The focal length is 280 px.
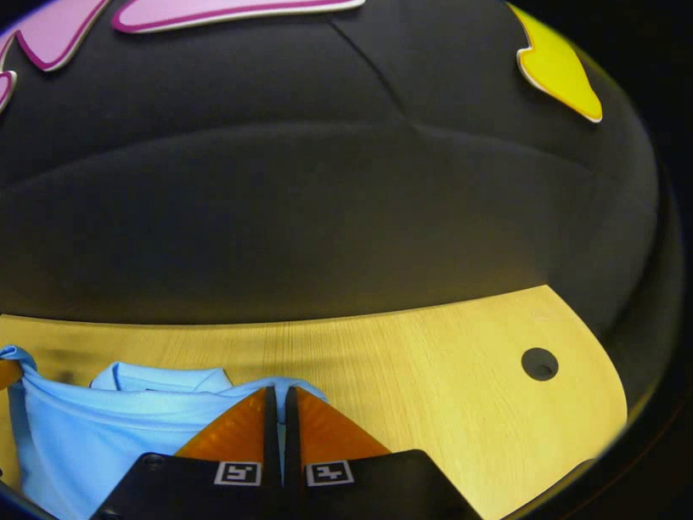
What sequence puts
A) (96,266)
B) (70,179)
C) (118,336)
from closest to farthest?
(70,179) → (96,266) → (118,336)

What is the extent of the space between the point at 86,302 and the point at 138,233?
0.17 metres

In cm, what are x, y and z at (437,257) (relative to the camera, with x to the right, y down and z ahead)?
(9.0, -0.3, 25.6)

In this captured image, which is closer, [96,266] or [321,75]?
[321,75]

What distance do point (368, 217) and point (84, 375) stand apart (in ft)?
1.23

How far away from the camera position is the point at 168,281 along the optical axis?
20.5cm

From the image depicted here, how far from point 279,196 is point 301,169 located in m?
0.03

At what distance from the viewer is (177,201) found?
0.15 meters

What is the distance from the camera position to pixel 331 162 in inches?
6.48

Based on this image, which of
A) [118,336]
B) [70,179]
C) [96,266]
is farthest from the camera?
[118,336]

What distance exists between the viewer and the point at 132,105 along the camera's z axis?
97mm

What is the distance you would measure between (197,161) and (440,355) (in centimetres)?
30.3

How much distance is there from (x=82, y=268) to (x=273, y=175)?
0.21 metres

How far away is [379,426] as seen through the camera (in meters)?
0.20

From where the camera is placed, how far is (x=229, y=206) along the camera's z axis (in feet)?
0.55

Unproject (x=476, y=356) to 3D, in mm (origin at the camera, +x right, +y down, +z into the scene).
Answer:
(155, 118, 269)

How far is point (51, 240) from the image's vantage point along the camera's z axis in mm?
130

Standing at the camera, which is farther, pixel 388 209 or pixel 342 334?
pixel 342 334

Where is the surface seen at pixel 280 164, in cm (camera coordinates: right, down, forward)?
(-3.8, -6.8, 15.6)

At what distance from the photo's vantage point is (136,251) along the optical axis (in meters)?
0.17

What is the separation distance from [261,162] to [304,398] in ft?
0.51

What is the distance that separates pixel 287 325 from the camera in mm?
306

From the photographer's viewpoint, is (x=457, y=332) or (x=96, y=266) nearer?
(x=96, y=266)
